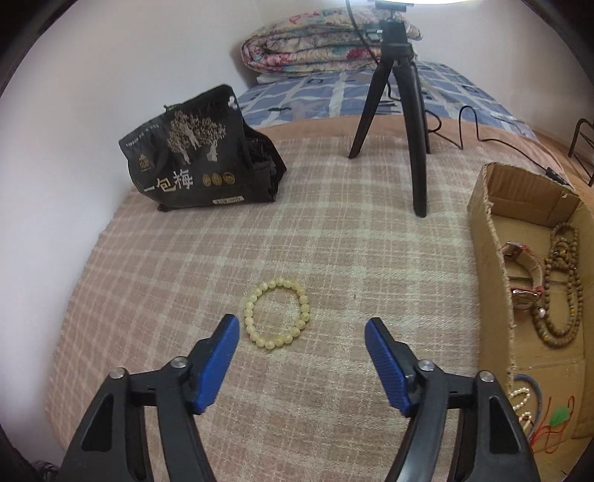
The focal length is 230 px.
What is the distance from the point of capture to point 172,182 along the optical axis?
280 mm

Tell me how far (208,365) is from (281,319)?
113 millimetres

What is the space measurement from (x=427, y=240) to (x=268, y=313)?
16.0 centimetres

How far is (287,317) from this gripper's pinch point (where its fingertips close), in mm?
57

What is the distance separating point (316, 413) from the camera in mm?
134

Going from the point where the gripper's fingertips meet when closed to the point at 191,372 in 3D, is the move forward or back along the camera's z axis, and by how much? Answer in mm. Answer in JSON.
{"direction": "back", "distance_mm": 61}

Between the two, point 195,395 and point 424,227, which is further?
point 424,227

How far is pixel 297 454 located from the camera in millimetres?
118

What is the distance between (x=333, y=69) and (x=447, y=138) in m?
0.741

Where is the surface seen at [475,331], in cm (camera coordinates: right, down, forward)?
(13.8, 5.7, 13.2)

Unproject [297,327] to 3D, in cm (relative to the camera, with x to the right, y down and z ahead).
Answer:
(-0.1, 5.5, 17.4)

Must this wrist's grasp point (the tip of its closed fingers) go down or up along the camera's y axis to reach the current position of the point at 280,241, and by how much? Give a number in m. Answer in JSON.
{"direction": "up", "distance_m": 0.053}

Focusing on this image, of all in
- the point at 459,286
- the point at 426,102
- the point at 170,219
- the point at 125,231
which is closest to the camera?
the point at 459,286

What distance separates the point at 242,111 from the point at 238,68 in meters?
0.403

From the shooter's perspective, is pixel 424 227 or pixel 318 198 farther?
pixel 318 198

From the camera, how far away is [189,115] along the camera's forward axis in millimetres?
191

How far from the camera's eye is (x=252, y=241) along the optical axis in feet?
0.793

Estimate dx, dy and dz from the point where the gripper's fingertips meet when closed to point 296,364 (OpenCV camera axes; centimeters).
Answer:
(-0.3, 4.4, 3.0)

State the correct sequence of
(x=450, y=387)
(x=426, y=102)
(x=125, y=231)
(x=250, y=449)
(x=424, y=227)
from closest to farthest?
1. (x=450, y=387)
2. (x=250, y=449)
3. (x=424, y=227)
4. (x=125, y=231)
5. (x=426, y=102)

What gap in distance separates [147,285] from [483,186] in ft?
1.234

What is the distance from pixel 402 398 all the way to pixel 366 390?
8.8 centimetres

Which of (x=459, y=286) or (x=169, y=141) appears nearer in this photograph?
(x=459, y=286)

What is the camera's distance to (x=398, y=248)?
19.2cm

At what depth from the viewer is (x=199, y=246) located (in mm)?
258

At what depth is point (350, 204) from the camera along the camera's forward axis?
23.7 cm

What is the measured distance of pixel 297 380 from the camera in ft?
0.497

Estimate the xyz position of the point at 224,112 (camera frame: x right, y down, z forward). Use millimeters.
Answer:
(-75, -146, 187)
